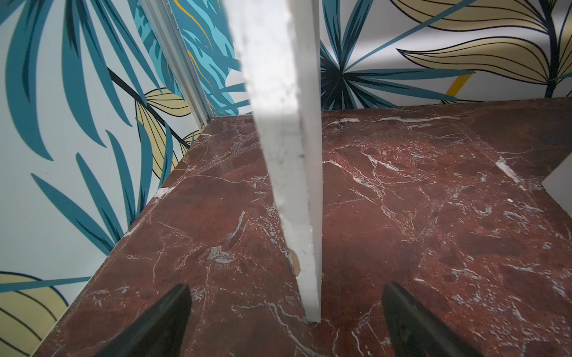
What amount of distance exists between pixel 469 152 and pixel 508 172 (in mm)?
44

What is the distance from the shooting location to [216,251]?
0.724 ft

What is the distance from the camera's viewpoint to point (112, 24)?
0.296 meters

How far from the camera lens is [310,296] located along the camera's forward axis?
12.0cm

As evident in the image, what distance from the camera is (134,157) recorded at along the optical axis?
0.333 metres

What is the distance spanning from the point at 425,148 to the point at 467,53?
0.192 meters

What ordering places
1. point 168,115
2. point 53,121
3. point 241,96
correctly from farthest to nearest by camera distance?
point 241,96
point 168,115
point 53,121

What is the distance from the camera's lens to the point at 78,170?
0.258 metres

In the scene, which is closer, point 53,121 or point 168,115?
point 53,121

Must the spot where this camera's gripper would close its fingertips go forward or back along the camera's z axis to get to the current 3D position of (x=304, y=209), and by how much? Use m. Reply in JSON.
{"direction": "back", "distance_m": 0.032}

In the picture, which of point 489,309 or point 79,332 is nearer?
point 489,309

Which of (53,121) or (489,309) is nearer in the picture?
(489,309)

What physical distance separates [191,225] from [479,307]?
28.8cm

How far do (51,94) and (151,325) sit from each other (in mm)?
310

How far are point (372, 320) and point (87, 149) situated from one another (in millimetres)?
378

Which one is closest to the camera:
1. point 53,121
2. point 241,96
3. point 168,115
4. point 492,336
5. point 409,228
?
point 492,336

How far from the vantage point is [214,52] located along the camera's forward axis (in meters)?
0.396

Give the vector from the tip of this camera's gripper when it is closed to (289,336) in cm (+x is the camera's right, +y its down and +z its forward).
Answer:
(0.3, 6.9, 6.5)

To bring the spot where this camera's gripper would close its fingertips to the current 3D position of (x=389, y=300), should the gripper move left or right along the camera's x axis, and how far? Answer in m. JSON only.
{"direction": "right", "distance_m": 0.046}

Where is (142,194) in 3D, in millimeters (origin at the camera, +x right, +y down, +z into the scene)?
(-248, 28, 348)

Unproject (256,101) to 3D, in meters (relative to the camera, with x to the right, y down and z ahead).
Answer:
(-0.006, -0.015, 0.043)

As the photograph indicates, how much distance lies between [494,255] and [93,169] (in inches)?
18.38

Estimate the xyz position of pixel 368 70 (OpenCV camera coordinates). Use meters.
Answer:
(0.153, -0.186, 0.370)

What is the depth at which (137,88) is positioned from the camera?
336mm

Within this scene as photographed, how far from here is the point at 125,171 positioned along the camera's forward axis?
0.318 meters

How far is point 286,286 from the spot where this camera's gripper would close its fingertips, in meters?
0.101

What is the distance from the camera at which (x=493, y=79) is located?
34.5 cm
